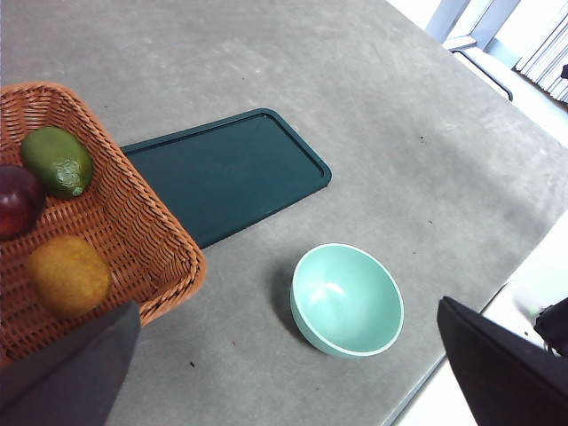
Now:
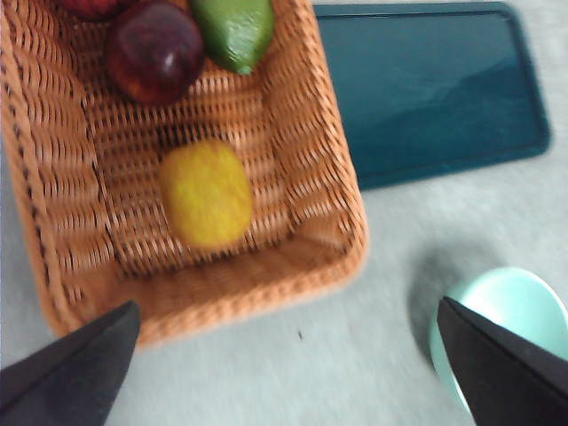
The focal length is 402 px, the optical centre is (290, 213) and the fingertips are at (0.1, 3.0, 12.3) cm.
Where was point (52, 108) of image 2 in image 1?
out of view
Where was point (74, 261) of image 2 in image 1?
out of view
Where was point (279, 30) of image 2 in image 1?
[96, 161]
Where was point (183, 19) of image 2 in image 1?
[18, 169]
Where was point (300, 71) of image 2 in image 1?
[117, 177]
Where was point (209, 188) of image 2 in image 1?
[65, 263]
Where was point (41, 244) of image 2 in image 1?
out of view
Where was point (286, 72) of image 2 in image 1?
[109, 183]
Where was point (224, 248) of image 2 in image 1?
[95, 306]
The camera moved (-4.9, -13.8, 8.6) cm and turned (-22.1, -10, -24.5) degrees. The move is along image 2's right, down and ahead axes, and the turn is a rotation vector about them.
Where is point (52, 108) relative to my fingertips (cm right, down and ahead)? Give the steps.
In image 1: out of view, so can't triangulate
Depth by eye ≈ 24.3 cm
Right of the camera = (x − centre x) × depth / focal length = (52 − 290) × 24.3 / 402 = -14.4 cm
Down from the camera = (y − centre y) × depth / focal length = (108 − 213) × 24.3 / 402 = -6.3 cm
Offset = (right, down, depth) − fingertips = (-14.4, -6.3, 24.3) − (0.1, 3.0, 12.3) = (-14.5, -9.3, 12.0) cm
Between the fingers? no
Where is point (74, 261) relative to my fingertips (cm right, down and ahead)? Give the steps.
In image 1: out of view, so can't triangulate
Depth by eye ≈ 22.9 cm
Right of the camera = (x − centre x) × depth / focal length = (74 − 290) × 22.9 / 402 = -12.3 cm
Down from the camera = (y − centre y) × depth / focal length = (261 − 213) × 22.9 / 402 = 2.7 cm
Offset = (right, down, depth) − fingertips = (-12.3, 2.7, 22.9) − (0.1, 3.0, 12.3) = (-12.4, -0.3, 10.6) cm
Between the fingers? no
